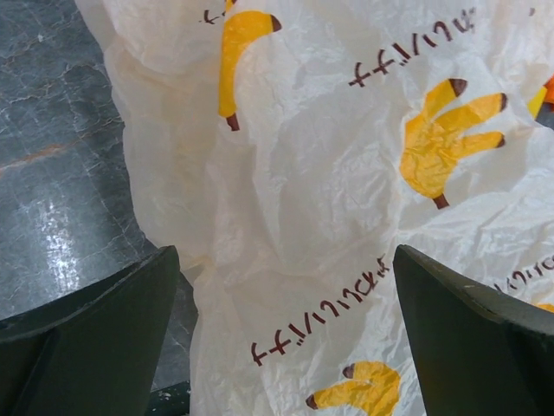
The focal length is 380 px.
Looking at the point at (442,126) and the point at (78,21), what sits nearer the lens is the point at (442,126).
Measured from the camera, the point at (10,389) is 6 cm away.
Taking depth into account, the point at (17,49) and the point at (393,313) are 25 cm apart.
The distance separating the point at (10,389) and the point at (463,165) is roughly 19 cm.
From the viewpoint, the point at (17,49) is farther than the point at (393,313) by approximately 4 cm.
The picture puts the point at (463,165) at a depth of 18 cm.
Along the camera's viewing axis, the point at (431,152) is 18 cm out.
